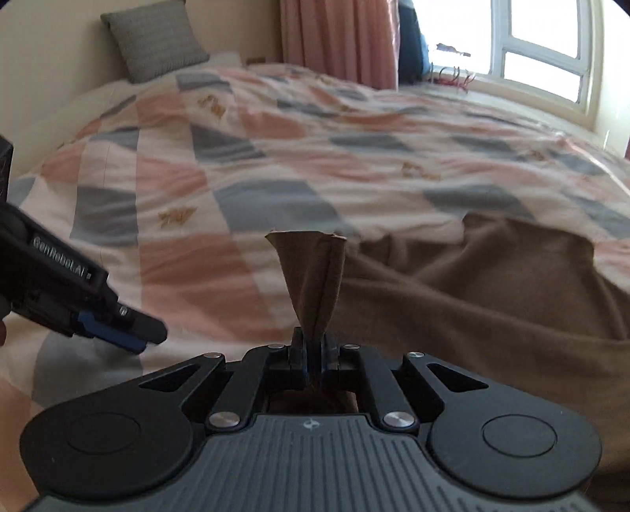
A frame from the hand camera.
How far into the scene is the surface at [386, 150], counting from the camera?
approx. 47.4 centimetres

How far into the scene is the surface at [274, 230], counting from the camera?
approx. 29.5 centimetres

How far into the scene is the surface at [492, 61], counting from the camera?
approx. 143.4 centimetres

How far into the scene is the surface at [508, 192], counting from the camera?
approx. 34.0 centimetres

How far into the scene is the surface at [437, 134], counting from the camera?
approx. 53.0 centimetres

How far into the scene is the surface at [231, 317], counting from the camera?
approx. 22.3 centimetres

